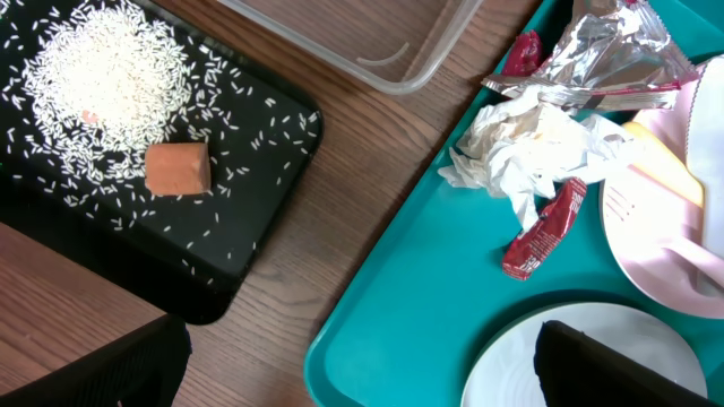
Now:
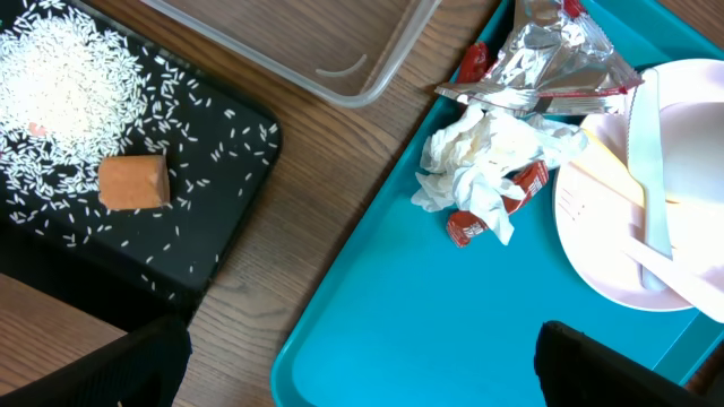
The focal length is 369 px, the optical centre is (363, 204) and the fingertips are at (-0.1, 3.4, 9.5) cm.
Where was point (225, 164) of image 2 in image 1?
[265, 153]
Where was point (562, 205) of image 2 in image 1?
[610, 204]
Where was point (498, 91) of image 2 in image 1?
[547, 86]
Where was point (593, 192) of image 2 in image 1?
[645, 191]
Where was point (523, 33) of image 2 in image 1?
[579, 25]
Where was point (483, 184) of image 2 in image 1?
[519, 166]
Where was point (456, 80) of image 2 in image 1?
[502, 72]
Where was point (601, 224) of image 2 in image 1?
[652, 224]
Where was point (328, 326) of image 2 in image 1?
[362, 317]
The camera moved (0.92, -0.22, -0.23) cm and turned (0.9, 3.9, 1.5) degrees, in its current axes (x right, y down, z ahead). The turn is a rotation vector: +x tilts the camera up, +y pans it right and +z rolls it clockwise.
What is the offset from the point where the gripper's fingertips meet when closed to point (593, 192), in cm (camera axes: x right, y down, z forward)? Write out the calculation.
Same point in image 1: (645, 191)
Lens distortion: small
Corrected for the turn = (645, 191) rotated by (-0.9, -3.9, -1.5) degrees = (607, 191)
Shift in x = 607 − 593 = 14 px
Pixels from centre = 607 − 363 = 244 px
Depth = (focal length × move right − pixels from centre × move ahead) ÷ shift = (369 × 0.92 − 244 × (-0.23)) ÷ 14 = (339.48 − (-56.12)) ÷ 14 = 395.6 ÷ 14 = 28.3 cm
Right of the camera ≈ 17.9 cm
Down from the camera ≈ -0.9 cm
From the fingertips = (right, down, depth) − fingertips = (17.9, -0.9, 28.3) − (-0.1, 3.4, 9.5) = (18.0, -4.3, 18.8) cm
Would the fingertips close on that exact spot? no
